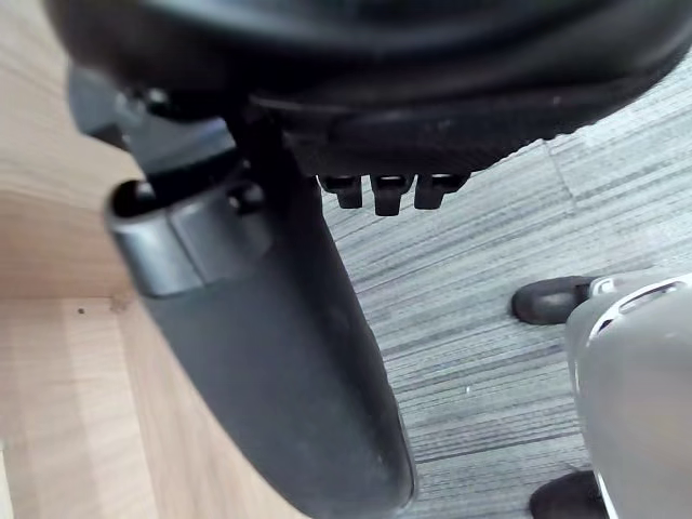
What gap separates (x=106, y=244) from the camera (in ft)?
1.713

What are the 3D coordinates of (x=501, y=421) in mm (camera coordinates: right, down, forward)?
(252, 264, 555)

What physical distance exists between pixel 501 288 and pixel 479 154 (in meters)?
0.554

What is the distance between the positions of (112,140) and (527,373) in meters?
0.626

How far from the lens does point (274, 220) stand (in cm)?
5.0

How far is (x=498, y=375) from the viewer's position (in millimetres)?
560

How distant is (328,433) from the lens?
0.063m

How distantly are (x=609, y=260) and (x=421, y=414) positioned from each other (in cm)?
40.5

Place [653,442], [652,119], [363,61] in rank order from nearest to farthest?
[363,61]
[653,442]
[652,119]

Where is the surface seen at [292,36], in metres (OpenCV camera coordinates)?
(-0.007, -0.028, 0.039)

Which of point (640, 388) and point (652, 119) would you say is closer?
point (640, 388)

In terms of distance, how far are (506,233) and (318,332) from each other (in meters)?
0.582

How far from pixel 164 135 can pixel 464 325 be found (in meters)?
0.596

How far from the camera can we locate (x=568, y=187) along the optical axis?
0.536 meters

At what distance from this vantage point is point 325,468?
0.066 meters

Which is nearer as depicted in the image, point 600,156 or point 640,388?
point 640,388

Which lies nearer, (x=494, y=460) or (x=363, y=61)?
(x=363, y=61)

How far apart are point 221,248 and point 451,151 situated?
46mm

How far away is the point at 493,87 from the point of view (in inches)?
1.83

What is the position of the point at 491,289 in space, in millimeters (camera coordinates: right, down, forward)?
(243, 42, 570)

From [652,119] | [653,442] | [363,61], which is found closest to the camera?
[363,61]

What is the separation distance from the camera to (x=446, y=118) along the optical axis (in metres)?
0.052

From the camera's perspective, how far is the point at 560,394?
526 mm
